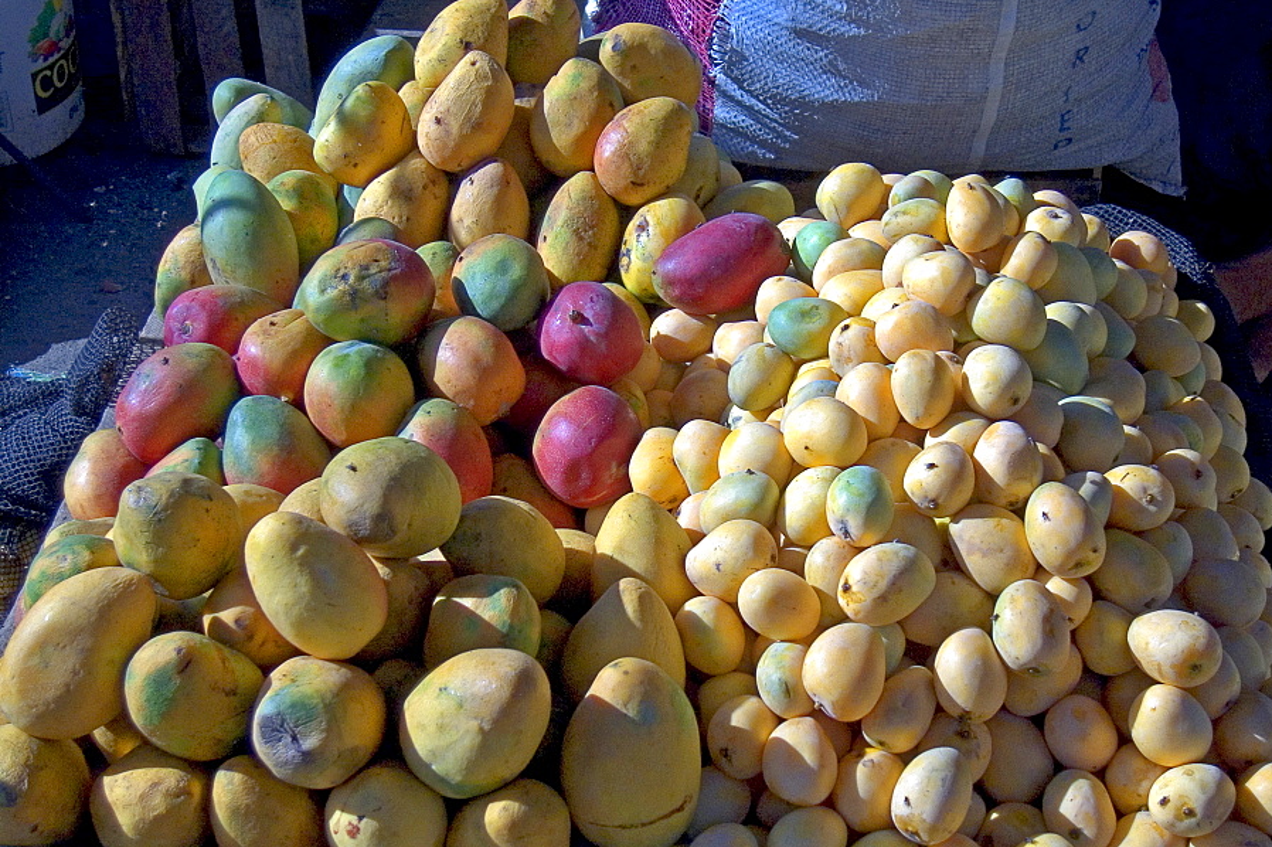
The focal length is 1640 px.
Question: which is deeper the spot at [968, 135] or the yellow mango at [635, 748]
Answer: the spot at [968, 135]

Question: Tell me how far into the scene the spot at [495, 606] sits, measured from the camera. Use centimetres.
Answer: 99.9cm

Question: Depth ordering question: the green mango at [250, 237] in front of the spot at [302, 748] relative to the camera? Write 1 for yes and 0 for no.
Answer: 0

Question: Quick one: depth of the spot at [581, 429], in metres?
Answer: 1.140m

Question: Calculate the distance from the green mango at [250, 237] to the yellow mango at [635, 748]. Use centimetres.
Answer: 48.9cm

